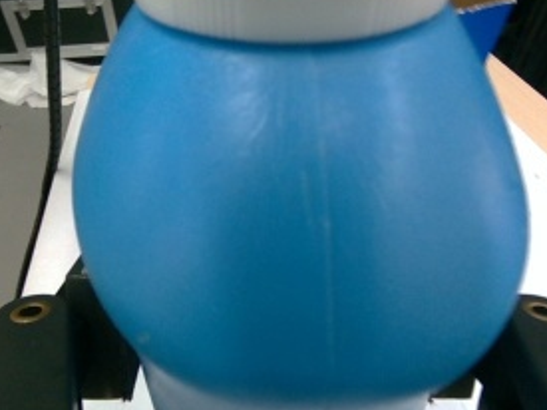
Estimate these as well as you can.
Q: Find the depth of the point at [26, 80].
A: 171.6 cm
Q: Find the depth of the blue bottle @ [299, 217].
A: 5.2 cm
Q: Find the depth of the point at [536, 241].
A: 38.5 cm
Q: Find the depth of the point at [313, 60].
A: 5.0 cm
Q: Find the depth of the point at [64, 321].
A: 6.9 cm
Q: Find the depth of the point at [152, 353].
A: 5.9 cm
